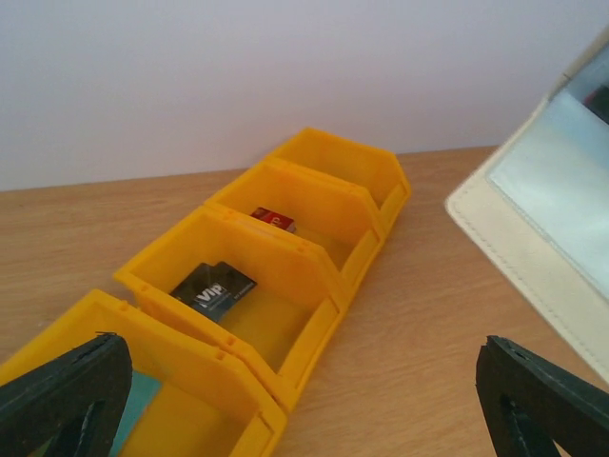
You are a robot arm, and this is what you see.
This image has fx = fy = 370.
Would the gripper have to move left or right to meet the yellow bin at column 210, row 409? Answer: left
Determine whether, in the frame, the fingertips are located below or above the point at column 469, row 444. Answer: above
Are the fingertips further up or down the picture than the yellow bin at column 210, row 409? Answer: up
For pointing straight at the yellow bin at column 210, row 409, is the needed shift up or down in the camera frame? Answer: down
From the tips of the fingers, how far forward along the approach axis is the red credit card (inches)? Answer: 14.6
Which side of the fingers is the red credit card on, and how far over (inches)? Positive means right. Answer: -2.0
